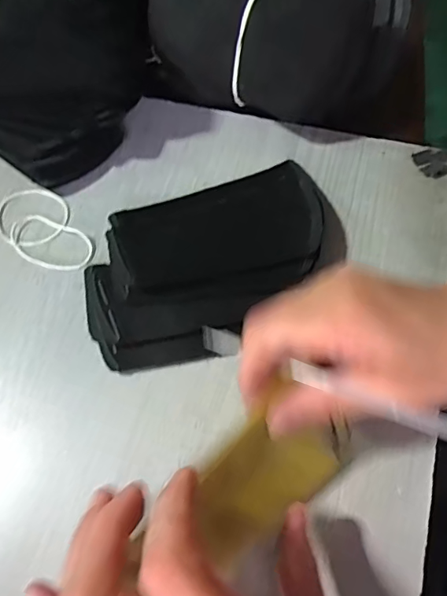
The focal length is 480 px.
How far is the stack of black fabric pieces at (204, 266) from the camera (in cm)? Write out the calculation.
Endpoints: (86, 308), (322, 236)
Actual size ≈ 16.7 cm
Size in the image = sqrt((322 - 86)^2 + (308 - 236)^2) = 247 px
Distance = focal length * actual size / size in the image = 480 * 16.7 / 247 = 32.5 cm
